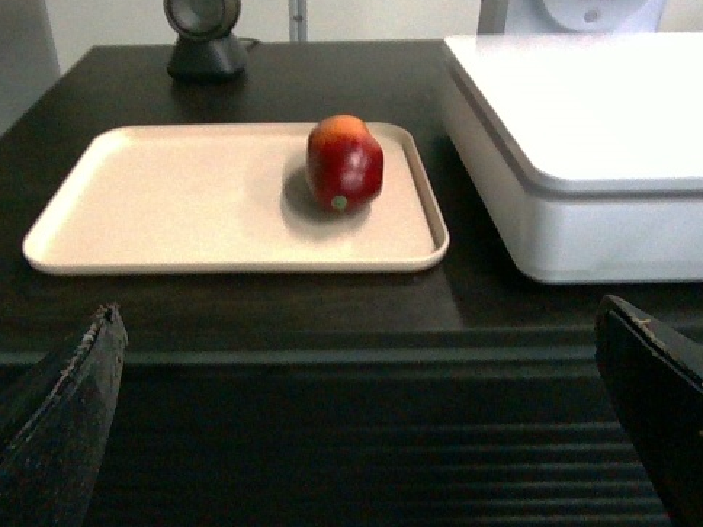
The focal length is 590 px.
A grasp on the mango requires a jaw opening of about six centimetres.
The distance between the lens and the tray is forty-eight centimetres.
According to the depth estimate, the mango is forty-three centimetres from the camera.
